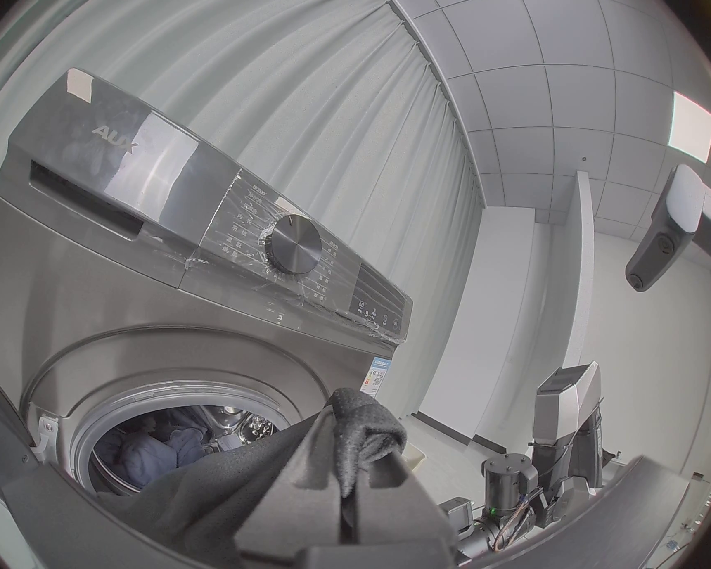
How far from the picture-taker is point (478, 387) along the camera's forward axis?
1.994 m

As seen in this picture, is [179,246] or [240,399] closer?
[179,246]

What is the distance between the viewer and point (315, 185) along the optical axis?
0.787 meters

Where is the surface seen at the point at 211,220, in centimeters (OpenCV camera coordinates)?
(-11.7, -5.4, 15.0)

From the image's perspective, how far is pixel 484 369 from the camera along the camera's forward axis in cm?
204.2

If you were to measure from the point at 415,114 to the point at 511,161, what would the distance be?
1.495 m

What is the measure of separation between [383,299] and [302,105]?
2.723ft

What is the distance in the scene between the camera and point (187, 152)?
0.129m

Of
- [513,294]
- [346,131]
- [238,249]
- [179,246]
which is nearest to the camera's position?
[179,246]

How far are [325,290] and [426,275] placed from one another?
146.8cm

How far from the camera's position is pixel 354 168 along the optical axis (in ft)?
3.008

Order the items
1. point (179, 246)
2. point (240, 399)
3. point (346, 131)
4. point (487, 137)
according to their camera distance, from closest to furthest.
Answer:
1. point (179, 246)
2. point (240, 399)
3. point (346, 131)
4. point (487, 137)

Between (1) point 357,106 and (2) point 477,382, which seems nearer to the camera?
(1) point 357,106

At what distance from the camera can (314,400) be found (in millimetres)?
284

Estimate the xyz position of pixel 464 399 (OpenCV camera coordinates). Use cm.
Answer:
(120.7, 123.7, 201.5)

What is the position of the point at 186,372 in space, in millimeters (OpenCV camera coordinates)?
(-165, 86, 163)

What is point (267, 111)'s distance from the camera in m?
0.590

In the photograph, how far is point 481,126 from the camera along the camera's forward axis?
170.8 centimetres

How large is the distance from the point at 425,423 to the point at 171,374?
2.653 meters

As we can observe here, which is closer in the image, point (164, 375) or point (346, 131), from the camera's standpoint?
point (164, 375)

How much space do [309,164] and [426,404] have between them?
2537mm

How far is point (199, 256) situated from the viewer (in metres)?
0.149

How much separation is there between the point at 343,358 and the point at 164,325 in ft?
0.748
